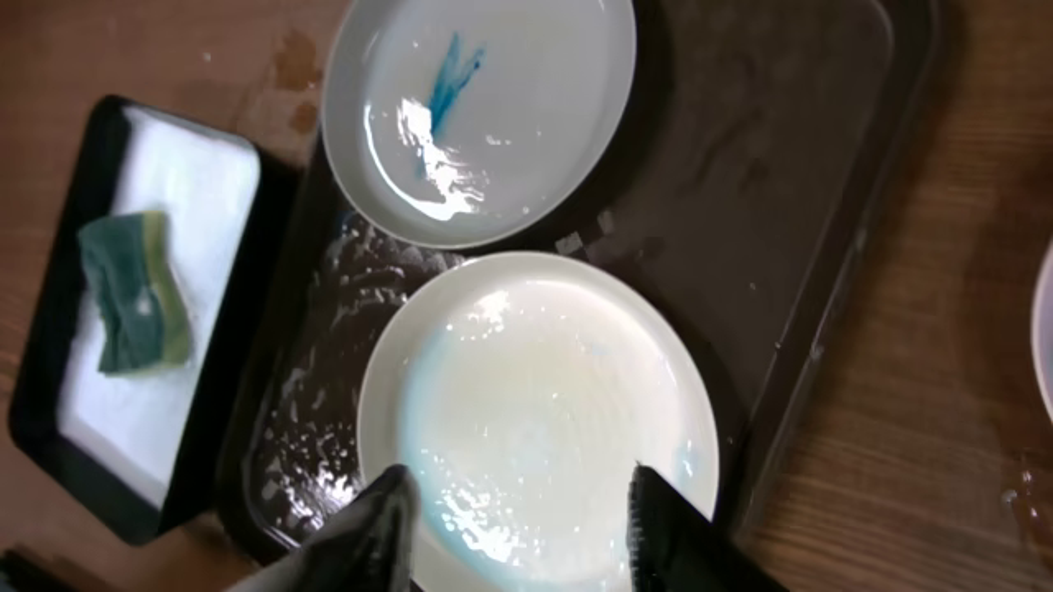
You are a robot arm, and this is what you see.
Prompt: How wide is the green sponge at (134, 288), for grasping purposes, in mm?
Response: 59

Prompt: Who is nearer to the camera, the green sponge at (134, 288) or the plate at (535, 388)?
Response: plate

